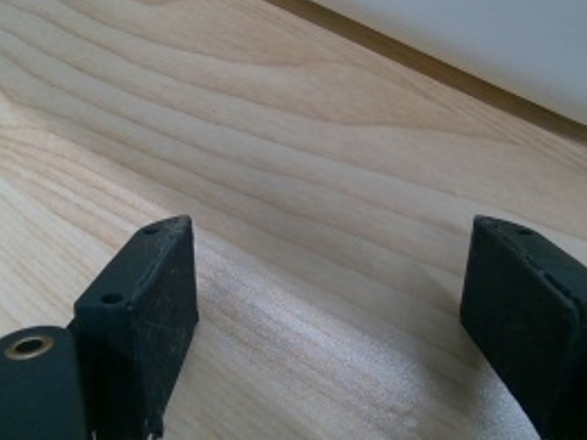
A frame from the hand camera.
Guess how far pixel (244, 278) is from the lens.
4.3 in
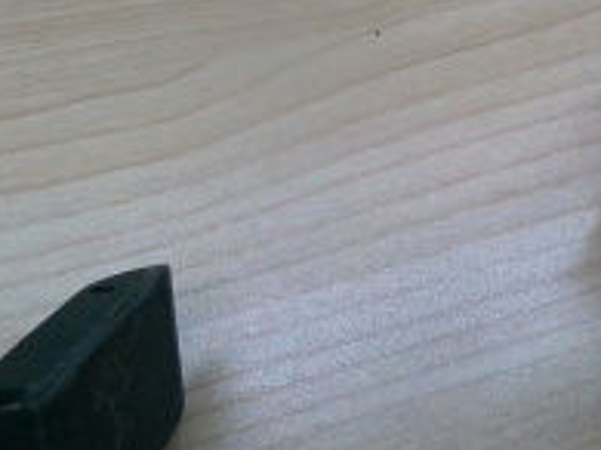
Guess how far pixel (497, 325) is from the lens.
4.1 in
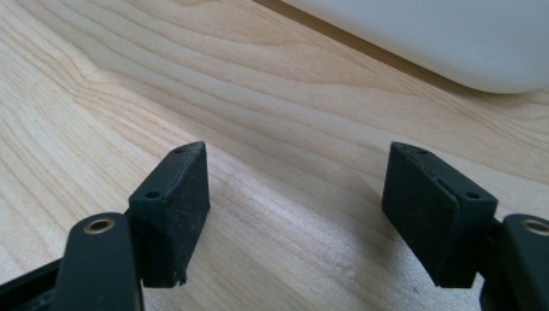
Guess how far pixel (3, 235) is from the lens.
3.9 in
